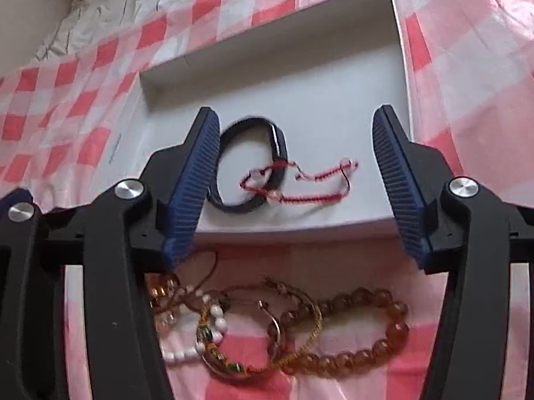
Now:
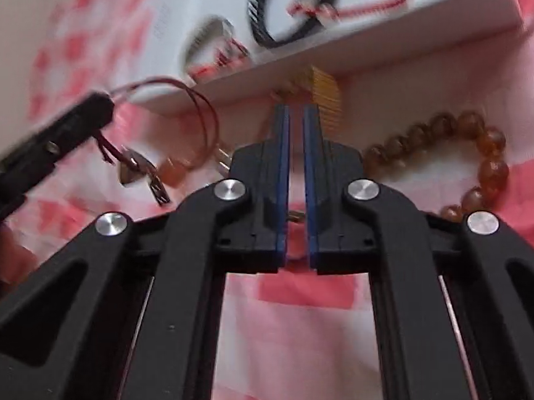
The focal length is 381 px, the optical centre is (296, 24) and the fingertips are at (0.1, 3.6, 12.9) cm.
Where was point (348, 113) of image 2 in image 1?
[285, 277]
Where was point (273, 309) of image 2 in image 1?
out of view
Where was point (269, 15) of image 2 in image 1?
[221, 178]
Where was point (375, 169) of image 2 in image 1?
[303, 321]
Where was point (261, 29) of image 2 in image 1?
[213, 190]
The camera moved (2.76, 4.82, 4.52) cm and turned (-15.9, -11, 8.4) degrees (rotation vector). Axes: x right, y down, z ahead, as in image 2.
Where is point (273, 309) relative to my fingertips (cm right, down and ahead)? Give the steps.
In image 1: out of view, so can't triangulate
Depth ≈ 14.0 cm
Right of the camera ≈ -1.1 cm
Down from the camera ≈ 13.3 cm
Offset = (right, down, depth) - fingertips = (-1.1, 13.3, 14.0) - (0.1, 3.6, 12.9) = (-1.2, 9.7, 1.1) cm
Between the fingers? no
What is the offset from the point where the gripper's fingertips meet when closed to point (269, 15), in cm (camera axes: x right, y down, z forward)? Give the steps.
In image 1: (221, 178)
Lens distortion: too large to triangulate
Depth ≈ 25.7 cm
Right of the camera = (x - centre x) · depth / focal length = (269 - 296) · 25.7 / 381 = -1.8 cm
Down from the camera = (y - centre y) · depth / focal length = (15 - 24) · 25.7 / 381 = -0.6 cm
Offset = (right, down, depth) - fingertips = (-1.8, -0.6, 25.7) - (0.1, 3.6, 12.9) = (-1.9, -4.2, 12.8) cm
Between the fingers? no
